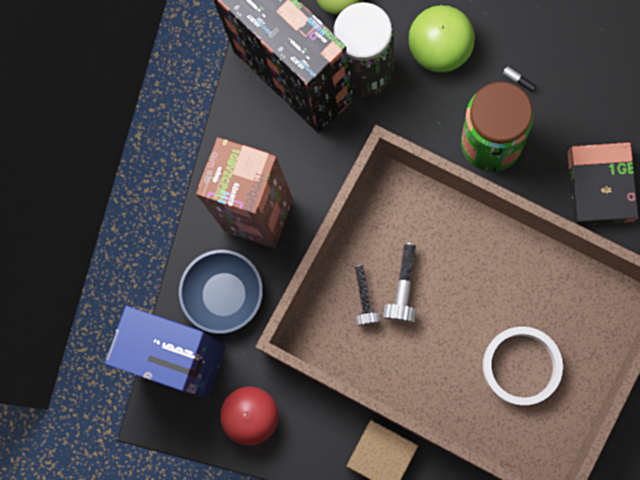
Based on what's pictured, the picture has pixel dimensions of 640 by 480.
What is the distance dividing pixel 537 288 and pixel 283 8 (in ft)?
1.493

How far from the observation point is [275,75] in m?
1.365

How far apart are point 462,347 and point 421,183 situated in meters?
0.210

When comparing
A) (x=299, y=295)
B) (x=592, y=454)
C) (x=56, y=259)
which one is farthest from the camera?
(x=56, y=259)

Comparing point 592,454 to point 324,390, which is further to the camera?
point 324,390

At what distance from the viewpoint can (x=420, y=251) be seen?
55.52 inches

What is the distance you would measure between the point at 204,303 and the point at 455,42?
0.442 meters

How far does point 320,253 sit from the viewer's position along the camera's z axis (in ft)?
4.499

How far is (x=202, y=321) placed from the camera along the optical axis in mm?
1396

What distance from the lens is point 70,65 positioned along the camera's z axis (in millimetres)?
1813

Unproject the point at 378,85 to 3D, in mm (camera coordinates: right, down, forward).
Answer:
(72, -191, 1416)

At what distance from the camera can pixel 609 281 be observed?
54.66 inches

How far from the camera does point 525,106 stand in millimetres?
1298

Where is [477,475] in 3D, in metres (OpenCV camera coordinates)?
(0.187, 0.279, 1.359)

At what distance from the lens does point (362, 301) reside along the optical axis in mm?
1385

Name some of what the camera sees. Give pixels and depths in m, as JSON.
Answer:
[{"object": "bowl", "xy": [220, 291], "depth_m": 1.416}]

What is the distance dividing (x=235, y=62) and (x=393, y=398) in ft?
1.552
